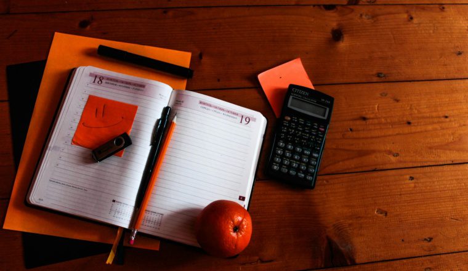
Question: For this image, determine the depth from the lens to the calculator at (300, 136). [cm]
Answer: approximately 66.2 centimeters

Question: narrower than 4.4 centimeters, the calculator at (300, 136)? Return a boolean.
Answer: false

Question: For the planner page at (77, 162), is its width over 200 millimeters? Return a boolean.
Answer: false

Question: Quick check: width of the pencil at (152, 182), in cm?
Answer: approximately 0.8 centimeters

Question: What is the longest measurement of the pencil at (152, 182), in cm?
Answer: approximately 18.6 centimeters

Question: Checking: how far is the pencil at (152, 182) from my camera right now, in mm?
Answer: approximately 595 millimeters

